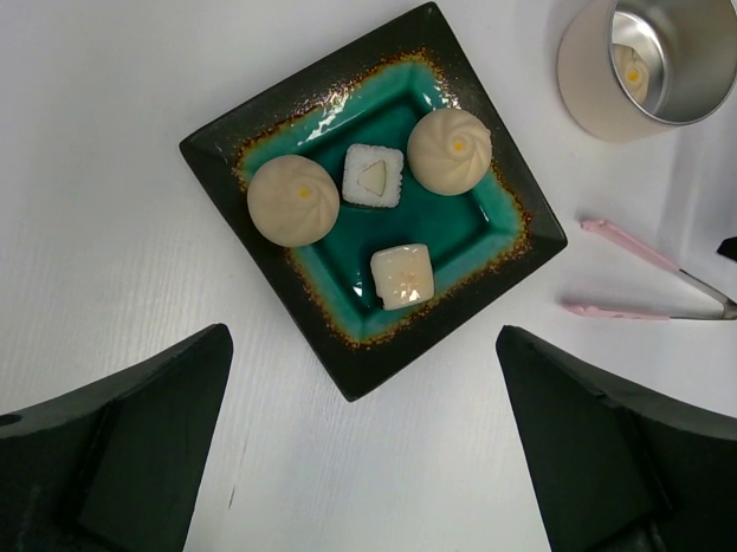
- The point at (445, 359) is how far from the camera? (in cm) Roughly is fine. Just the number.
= 36
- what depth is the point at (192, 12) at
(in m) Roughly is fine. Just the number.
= 0.30
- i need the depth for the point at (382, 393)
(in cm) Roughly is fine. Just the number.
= 35
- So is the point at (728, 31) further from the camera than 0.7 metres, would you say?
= no
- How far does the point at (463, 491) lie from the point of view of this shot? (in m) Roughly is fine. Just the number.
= 0.37
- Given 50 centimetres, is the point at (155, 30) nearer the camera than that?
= yes
